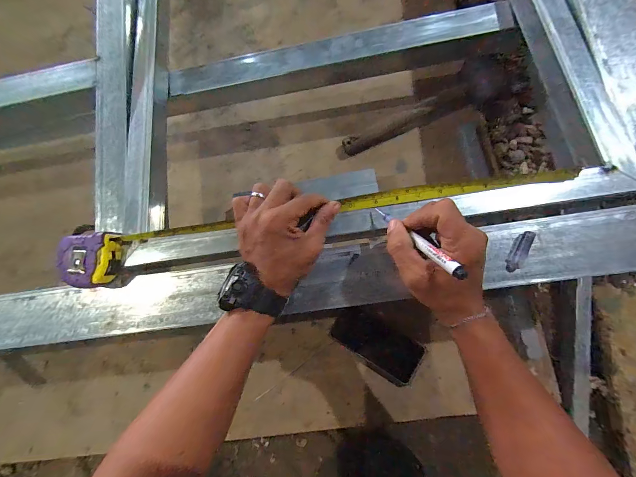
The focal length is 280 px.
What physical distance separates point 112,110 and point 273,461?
67.4 centimetres

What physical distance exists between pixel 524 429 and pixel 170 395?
0.330 meters

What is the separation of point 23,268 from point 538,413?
0.947 m

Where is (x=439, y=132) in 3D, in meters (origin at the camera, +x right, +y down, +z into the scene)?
(0.241, -0.210, 0.548)

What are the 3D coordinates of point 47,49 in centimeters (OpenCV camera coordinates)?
(-68.5, -47.8, 70.0)

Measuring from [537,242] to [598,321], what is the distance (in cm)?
30.3

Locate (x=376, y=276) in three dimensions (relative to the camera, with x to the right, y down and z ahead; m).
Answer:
(0.072, 0.046, 0.338)

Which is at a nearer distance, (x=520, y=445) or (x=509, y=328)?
(x=520, y=445)

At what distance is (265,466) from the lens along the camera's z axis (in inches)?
20.97

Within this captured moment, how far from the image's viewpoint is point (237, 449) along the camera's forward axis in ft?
1.747

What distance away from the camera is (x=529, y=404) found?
0.846ft

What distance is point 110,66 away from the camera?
1.420 ft

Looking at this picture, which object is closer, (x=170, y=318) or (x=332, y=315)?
(x=170, y=318)

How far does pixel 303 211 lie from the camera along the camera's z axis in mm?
297

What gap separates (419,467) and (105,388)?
2.002 ft

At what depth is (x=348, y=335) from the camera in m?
0.512

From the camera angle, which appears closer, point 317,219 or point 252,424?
point 317,219

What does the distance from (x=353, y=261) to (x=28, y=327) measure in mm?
448

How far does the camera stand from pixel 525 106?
0.559 m

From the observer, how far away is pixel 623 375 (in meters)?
0.455

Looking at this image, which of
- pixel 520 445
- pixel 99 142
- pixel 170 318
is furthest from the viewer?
pixel 99 142

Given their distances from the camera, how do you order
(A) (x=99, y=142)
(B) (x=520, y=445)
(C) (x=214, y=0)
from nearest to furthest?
(B) (x=520, y=445) → (A) (x=99, y=142) → (C) (x=214, y=0)

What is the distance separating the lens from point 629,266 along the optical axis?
1.015 feet
